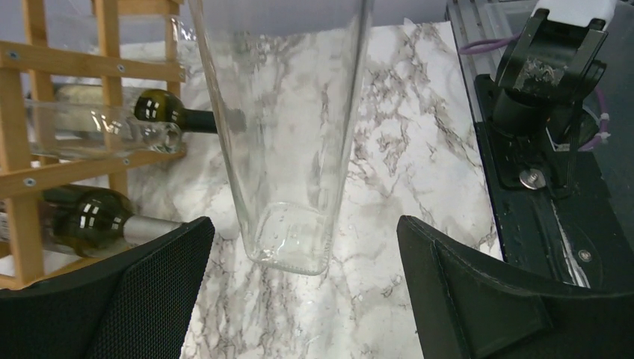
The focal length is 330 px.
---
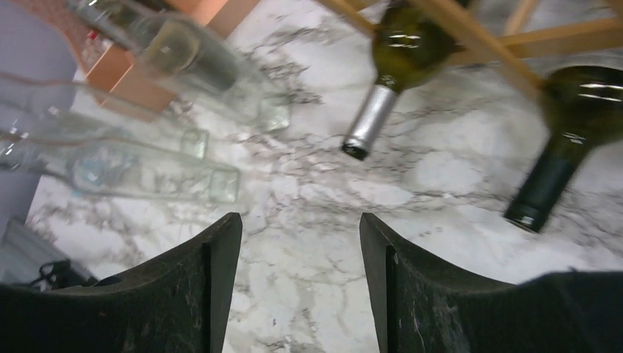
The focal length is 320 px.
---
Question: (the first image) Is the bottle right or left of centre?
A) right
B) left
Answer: B

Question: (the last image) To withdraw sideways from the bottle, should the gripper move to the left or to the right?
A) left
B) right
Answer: A

